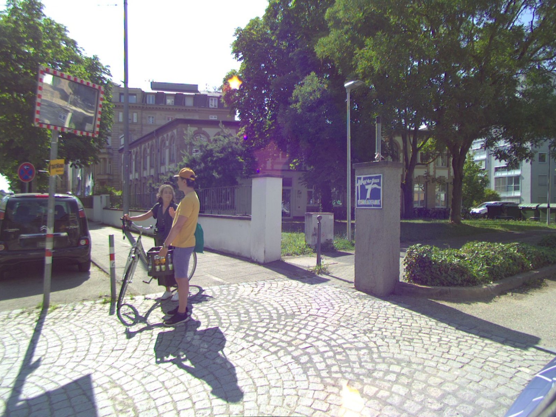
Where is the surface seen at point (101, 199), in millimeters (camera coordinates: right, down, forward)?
(-11400, -556, 22039)

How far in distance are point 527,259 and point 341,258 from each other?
3.49m

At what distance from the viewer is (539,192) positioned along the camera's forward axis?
5019 cm

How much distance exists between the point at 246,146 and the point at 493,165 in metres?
50.8

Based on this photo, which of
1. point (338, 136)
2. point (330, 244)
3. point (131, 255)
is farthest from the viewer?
point (338, 136)

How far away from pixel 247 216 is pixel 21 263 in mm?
4505

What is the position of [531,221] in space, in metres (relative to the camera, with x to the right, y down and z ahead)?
(15.29, 0.77, 21.18)

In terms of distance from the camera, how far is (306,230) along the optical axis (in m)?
9.50

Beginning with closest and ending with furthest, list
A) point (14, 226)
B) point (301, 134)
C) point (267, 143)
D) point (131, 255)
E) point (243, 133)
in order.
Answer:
point (131, 255)
point (14, 226)
point (301, 134)
point (267, 143)
point (243, 133)

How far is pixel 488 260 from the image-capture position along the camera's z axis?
224 inches

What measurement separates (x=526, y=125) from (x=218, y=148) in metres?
15.8

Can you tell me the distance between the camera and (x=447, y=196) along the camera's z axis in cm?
3198

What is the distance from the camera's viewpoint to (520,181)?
54.1 metres

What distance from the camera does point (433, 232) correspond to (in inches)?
521

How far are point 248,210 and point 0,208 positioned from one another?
491 centimetres

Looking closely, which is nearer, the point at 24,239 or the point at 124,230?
the point at 124,230

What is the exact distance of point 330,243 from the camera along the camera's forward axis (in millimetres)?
9606

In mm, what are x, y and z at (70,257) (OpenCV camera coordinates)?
(-3995, 907, 6566)

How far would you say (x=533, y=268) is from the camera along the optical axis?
6.48 meters

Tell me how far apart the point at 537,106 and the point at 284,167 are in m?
20.8

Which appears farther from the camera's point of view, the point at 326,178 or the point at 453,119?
the point at 326,178

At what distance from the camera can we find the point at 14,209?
621 centimetres

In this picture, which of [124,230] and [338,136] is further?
[338,136]
